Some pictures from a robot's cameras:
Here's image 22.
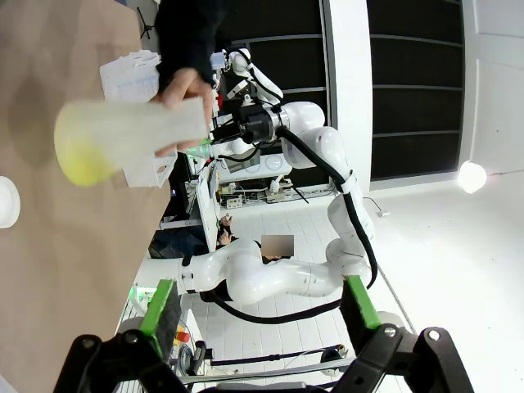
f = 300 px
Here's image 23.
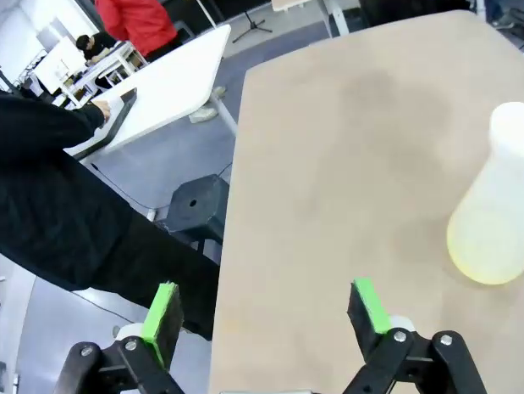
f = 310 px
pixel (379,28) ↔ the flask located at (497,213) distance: 1.9 ft.
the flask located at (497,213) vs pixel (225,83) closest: The flask located at (497,213).
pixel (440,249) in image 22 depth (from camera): 10.7 ft.
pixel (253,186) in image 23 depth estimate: 1.5 ft.
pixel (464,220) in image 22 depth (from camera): 11.8 ft.
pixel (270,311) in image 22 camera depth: 9.5 ft.
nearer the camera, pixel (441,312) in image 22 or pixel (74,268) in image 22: Pixel (74,268) in image 22.
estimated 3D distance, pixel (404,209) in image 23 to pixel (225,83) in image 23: 8.4 ft.
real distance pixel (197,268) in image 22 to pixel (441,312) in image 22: 8.9 ft.
